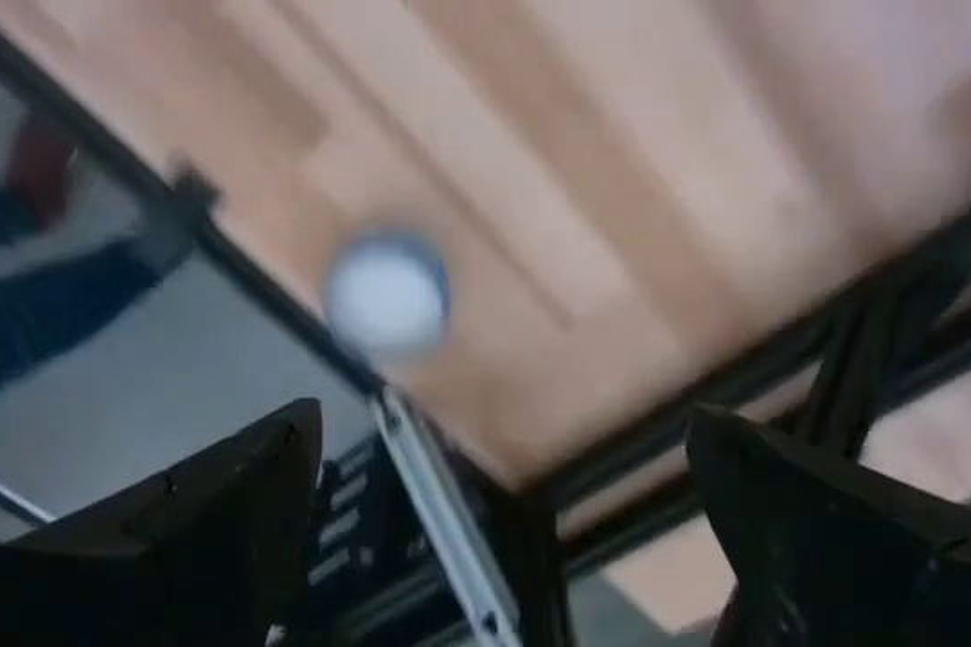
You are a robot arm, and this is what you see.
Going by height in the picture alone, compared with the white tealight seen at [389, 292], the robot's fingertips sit lower.
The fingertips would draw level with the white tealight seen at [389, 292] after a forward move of 16.3 cm.
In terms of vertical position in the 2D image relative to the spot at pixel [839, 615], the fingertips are further up.
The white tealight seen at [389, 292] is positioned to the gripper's left.
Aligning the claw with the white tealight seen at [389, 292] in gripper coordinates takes 4.0 cm to the left and 2.4 cm down.
